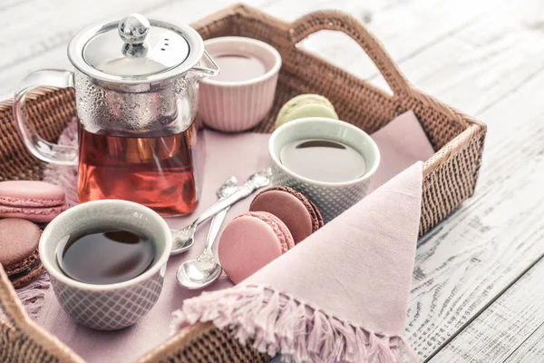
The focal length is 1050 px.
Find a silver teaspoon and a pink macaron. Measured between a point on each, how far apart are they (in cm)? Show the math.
Silver teaspoon: pixel (206, 259), depth ≈ 72.6 cm
Pink macaron: pixel (252, 243), depth ≈ 68.9 cm
Offset in the image plane ≈ 3.5 cm
Depth offset = 72.6 − 68.9 = 3.7 cm
Straight-line distance = √(offset in the image plane² + depth offset²) = √(3.5² + 3.7²) = 5.1 cm
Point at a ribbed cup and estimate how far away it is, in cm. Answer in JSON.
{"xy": [239, 93], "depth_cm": 83.1}
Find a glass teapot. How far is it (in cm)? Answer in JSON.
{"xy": [130, 112], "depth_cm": 71.1}
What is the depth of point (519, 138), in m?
0.92
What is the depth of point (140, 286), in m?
0.65
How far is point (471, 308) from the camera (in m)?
0.74
